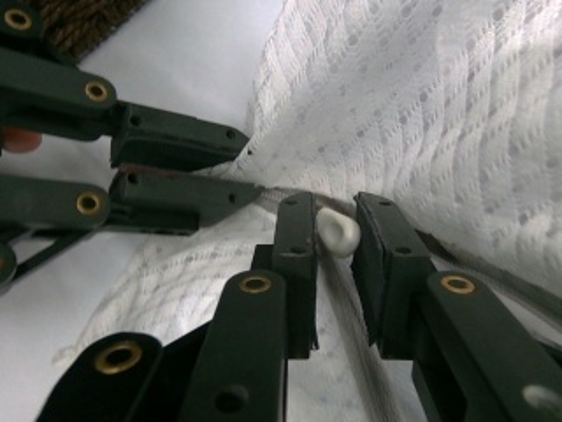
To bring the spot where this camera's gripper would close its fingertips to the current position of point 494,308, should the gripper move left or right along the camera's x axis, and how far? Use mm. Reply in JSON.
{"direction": "right", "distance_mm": 18}

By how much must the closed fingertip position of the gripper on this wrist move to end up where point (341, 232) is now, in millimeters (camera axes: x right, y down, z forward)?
(0, -1, -17)

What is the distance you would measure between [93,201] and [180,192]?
20mm

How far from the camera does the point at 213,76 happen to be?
0.480 ft

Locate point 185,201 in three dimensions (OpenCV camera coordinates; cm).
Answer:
(-2.4, -0.2, 9.9)

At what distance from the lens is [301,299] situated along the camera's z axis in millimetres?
71

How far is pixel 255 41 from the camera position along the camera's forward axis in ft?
0.481

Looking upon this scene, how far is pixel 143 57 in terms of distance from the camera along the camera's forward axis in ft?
0.513

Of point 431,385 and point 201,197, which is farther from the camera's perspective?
point 201,197

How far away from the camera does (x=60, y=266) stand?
0.455 ft

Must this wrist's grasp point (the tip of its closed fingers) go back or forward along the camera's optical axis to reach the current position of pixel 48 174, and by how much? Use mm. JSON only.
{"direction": "forward", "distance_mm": 40}

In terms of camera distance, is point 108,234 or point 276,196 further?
point 108,234

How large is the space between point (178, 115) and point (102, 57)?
0.261ft

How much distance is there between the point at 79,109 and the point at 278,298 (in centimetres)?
7.1

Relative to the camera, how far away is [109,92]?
0.099 m

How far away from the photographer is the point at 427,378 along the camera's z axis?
6.4 centimetres

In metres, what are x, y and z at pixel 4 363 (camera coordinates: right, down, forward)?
(-0.093, 0.051, 0.134)

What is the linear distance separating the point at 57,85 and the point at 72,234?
0.036m

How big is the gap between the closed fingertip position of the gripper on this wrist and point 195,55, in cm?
9.2

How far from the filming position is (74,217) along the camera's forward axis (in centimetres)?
8.3

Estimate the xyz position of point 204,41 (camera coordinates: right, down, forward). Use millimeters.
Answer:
(-30, -67, 152)

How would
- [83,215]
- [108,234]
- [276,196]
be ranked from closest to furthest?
1. [83,215]
2. [276,196]
3. [108,234]

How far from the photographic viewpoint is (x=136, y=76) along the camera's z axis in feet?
0.507

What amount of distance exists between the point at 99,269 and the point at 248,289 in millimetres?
90

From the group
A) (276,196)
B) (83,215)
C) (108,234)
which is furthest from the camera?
(108,234)

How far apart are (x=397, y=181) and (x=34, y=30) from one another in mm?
99

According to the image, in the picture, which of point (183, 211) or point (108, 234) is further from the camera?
point (108, 234)
